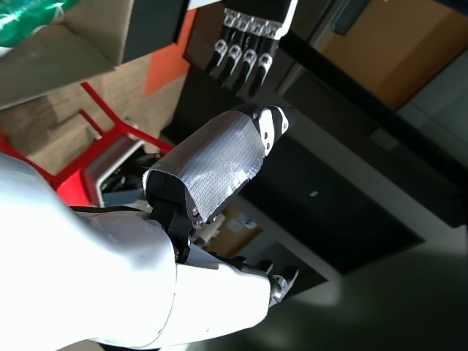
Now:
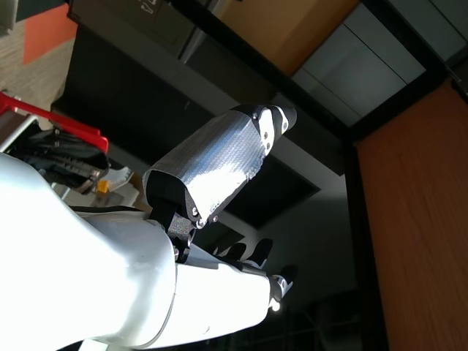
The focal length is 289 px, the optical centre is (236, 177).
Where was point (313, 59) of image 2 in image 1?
[425, 92]
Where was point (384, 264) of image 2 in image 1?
out of view
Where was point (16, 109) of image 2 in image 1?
[129, 134]
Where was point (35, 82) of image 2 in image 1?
[150, 112]
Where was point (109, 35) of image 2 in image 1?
[214, 71]
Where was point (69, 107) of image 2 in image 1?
[173, 134]
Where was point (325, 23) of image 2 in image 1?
[442, 52]
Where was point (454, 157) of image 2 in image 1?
out of view
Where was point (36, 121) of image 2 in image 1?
[143, 145]
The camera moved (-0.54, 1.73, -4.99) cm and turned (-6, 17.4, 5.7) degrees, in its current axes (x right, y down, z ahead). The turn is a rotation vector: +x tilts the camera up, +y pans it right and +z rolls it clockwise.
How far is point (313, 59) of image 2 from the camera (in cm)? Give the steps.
In image 1: (425, 92)
Lens distortion: small
Without the rotation = (425, 92) rotated by (6, -17.4, -5.7) degrees = (313, 59)
Shift in x = 313 - 313 = 0 px, too small to triangulate
Depth: about 205.8 cm
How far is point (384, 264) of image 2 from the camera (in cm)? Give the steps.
In image 1: out of view, so can't triangulate
Depth: about 52.7 cm
